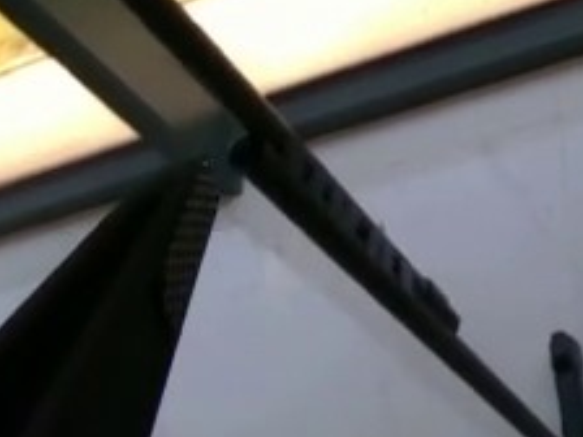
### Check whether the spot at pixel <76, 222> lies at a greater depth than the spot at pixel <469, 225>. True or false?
True.

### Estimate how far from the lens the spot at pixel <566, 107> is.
It's 1.30 m away.

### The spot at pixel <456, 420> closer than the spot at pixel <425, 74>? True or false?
True.

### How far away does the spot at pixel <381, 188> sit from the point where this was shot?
Roughly 1.42 m.

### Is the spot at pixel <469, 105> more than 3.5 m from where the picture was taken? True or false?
False.

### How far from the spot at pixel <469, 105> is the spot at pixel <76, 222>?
I'd say 0.81 m.

